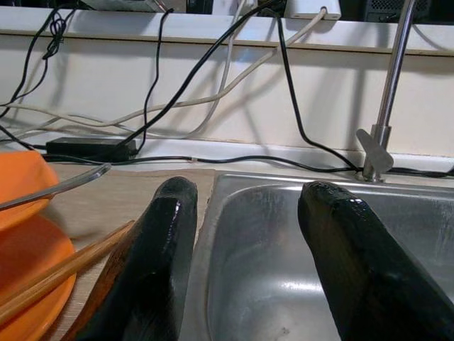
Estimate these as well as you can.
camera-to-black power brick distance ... 46 centimetres
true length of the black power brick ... 14 centimetres
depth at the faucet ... 41 centimetres
